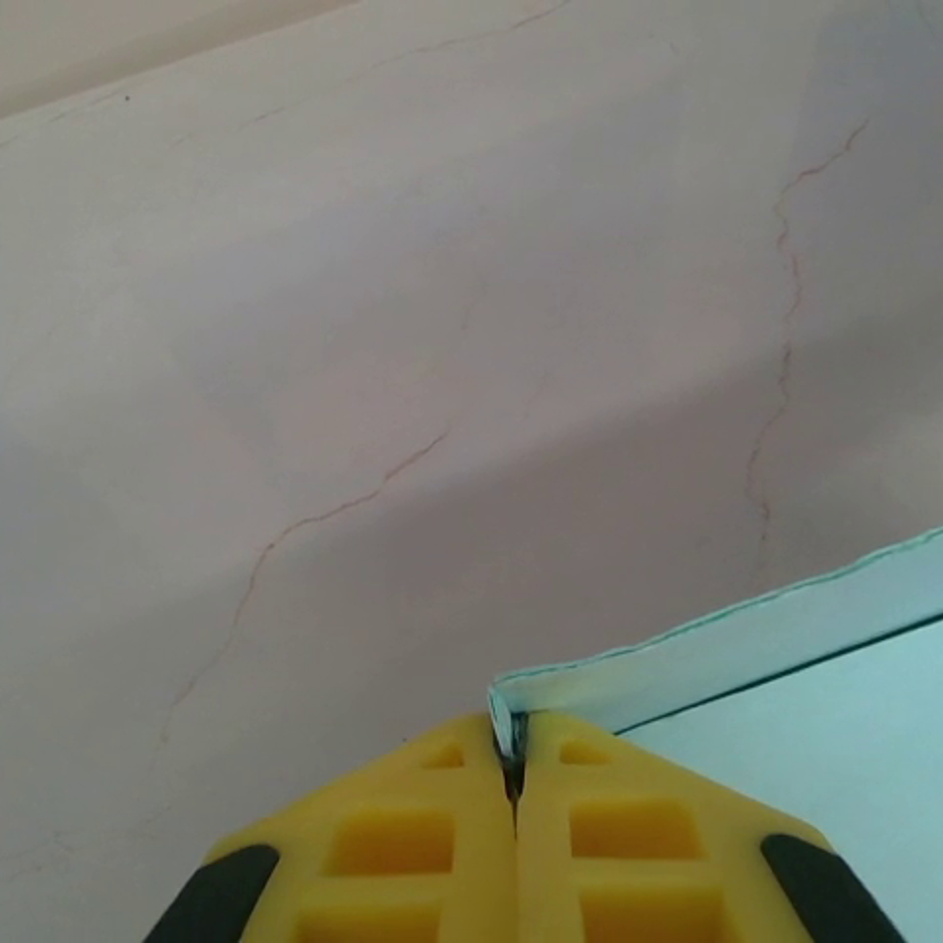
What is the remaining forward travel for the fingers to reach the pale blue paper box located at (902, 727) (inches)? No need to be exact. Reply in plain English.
The pale blue paper box located at (902, 727) is 2in ahead.
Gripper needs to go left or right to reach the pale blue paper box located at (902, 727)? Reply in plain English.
My answer: right.
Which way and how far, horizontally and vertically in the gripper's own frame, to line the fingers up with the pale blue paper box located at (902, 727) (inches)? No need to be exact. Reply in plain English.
To center the pale blue paper box located at (902, 727) on the tool axis, the gripper moves 3in right and 2in down.
